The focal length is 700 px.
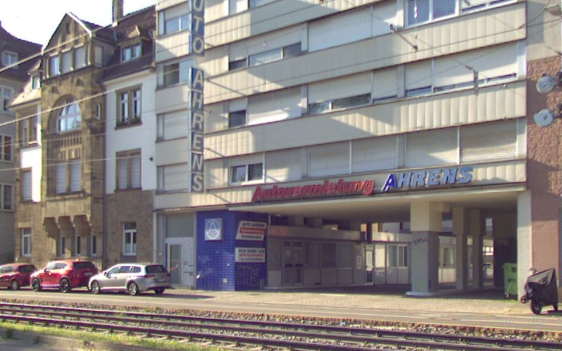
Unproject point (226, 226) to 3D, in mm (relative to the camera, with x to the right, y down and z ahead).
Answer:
(-2700, 2436, 34659)

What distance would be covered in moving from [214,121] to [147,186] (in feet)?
18.7

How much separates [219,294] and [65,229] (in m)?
12.8

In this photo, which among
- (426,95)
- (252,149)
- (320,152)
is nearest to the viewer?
(426,95)

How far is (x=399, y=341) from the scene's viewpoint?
513 inches

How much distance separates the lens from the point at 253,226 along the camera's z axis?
116 feet

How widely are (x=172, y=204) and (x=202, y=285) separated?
4582 millimetres

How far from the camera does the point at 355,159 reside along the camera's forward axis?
30595mm

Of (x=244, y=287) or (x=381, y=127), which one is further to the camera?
(x=244, y=287)

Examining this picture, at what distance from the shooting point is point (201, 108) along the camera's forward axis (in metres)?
35.4

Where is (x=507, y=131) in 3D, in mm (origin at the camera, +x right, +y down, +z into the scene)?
(8214, -1484, 26740)

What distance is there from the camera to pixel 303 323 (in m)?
17.1

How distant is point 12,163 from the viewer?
53319 millimetres

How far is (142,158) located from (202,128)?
5255mm

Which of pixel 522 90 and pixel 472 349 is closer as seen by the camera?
pixel 472 349

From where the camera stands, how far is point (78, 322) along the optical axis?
17.9 meters

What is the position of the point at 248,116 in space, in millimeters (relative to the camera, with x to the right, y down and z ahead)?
(-1637, -2741, 34460)

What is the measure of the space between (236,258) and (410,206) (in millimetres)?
8644

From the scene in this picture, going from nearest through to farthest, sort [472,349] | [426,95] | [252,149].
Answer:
[472,349] < [426,95] < [252,149]

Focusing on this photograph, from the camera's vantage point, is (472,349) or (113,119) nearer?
(472,349)

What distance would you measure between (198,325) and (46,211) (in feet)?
95.3

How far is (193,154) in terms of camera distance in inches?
1425

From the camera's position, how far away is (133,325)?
17434mm
